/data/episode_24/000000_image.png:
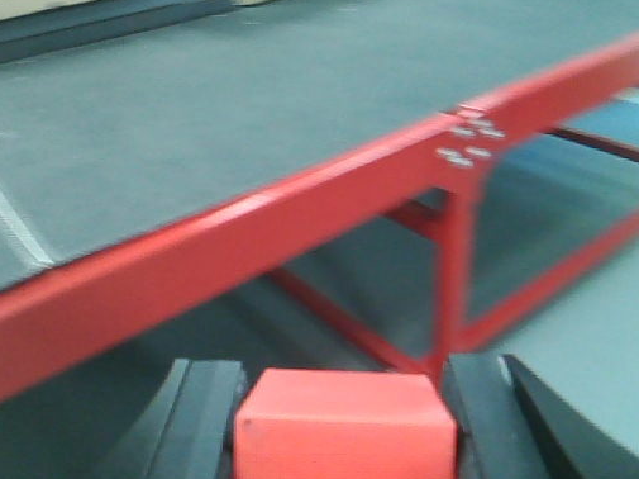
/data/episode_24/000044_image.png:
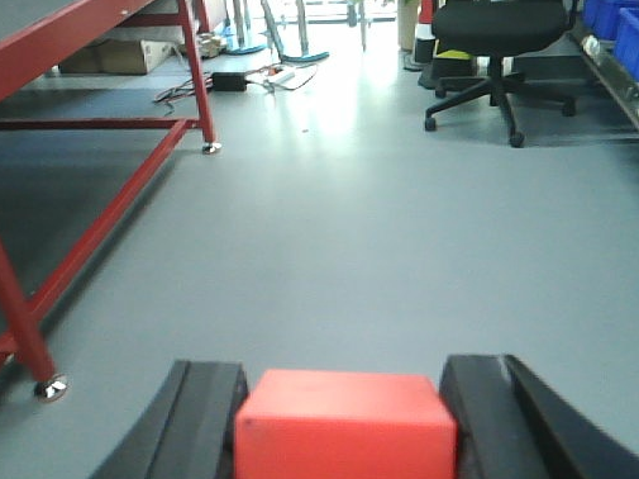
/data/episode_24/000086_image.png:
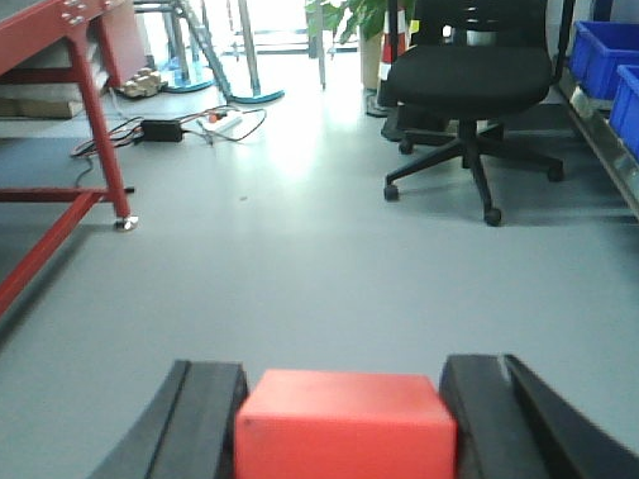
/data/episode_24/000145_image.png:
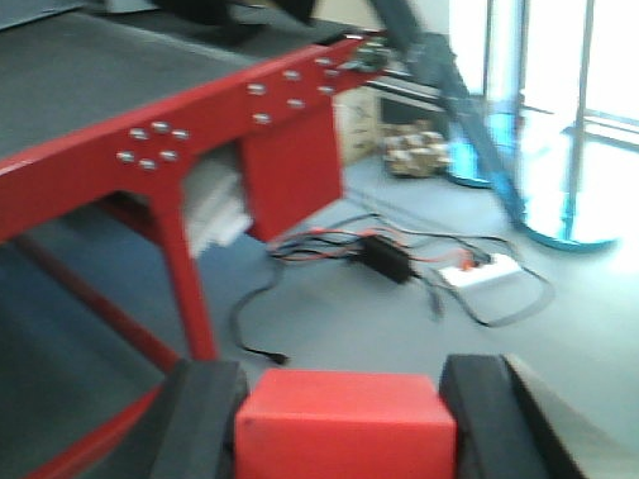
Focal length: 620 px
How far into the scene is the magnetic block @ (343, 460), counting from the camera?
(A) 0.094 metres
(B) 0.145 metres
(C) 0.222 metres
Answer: A
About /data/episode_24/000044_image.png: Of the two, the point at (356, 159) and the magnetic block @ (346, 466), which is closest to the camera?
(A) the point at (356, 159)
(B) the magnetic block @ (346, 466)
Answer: B
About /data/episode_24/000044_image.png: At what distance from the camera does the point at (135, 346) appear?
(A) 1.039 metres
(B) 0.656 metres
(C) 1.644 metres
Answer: C
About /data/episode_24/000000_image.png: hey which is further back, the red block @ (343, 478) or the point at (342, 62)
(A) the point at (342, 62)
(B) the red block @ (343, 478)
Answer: A
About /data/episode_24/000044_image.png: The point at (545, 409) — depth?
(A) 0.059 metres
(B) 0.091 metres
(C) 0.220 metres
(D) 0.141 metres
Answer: B
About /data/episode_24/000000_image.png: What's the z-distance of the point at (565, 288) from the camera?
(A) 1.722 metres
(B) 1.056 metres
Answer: A
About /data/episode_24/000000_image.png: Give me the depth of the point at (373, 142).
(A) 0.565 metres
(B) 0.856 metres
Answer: B
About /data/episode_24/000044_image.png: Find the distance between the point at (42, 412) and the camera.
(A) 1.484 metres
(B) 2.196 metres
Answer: A
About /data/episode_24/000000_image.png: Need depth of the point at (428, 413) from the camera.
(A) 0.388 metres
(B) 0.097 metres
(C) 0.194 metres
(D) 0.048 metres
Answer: B
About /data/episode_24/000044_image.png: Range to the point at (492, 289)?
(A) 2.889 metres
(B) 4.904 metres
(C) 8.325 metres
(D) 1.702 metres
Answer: D
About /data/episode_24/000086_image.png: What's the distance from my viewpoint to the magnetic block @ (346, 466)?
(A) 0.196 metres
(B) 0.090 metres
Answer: B
